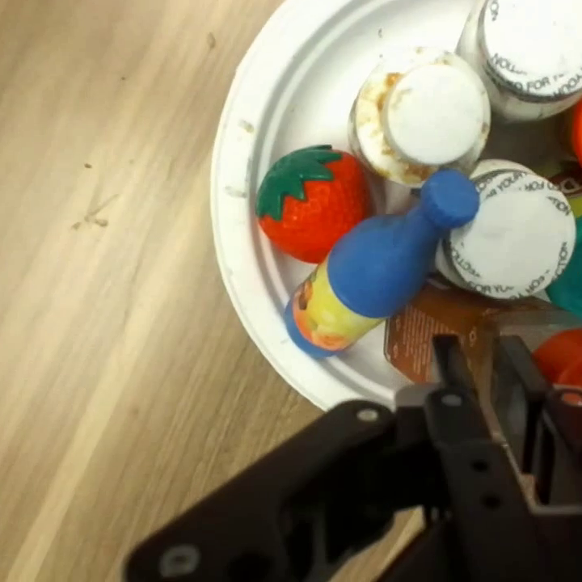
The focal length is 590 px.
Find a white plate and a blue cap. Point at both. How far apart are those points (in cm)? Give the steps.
White plate: at (322, 43), depth ~ 23.4 cm
Blue cap: at (447, 192), depth ~ 15.8 cm
Gap in the image plane ~ 8.2 cm
Depth gap = 23.4 - 15.8 = 7.6 cm
Distance = sqrt(gap in the image plane**2 + depth gap**2) = sqrt(8.2**2 + 7.6**2) = 11.2 cm
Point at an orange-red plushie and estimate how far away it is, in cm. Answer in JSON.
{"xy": [314, 195], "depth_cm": 21.3}
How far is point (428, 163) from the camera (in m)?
0.163
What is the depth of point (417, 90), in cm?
15.9
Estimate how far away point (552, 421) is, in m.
0.121
